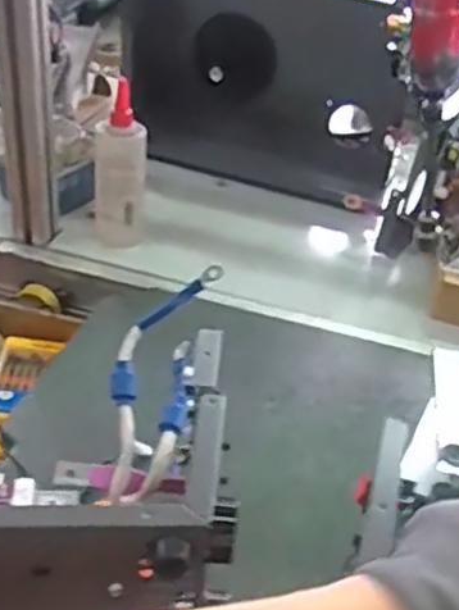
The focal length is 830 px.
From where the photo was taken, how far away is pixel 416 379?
0.799 m

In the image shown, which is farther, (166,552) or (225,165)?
(225,165)

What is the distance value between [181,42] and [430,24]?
46.7 centimetres

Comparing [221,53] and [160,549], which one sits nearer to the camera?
[160,549]

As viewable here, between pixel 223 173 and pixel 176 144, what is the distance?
7.2 centimetres

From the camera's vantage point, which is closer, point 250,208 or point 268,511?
point 268,511

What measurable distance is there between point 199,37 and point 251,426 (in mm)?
550

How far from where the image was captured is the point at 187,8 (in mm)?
1039

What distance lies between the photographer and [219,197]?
1.128 meters

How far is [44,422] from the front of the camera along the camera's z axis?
74.6cm

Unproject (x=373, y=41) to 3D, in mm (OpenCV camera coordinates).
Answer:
(185, -333, 1084)

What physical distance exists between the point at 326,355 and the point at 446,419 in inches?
7.01

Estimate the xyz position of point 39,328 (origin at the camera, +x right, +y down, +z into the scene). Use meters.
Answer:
(-0.197, 0.026, 0.881)

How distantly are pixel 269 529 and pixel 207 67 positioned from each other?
0.647m

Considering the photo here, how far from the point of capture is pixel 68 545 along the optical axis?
0.434 m

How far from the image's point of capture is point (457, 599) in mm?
328

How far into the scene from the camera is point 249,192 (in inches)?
44.50

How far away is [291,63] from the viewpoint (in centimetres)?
108.3

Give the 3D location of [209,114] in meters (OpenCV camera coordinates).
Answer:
(-0.024, -0.242, 1.101)

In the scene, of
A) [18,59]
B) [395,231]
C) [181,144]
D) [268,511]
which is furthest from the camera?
[181,144]

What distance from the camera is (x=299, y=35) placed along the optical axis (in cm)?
106.8

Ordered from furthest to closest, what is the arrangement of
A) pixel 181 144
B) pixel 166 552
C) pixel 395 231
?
pixel 181 144, pixel 395 231, pixel 166 552

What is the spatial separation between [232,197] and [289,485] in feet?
1.782
